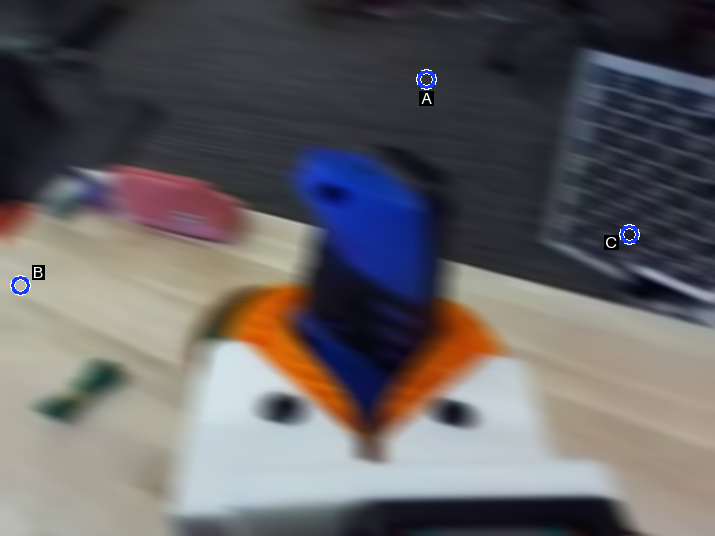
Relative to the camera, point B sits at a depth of 2.8 feet.
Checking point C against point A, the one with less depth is point C.
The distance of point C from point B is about 5.0 feet.
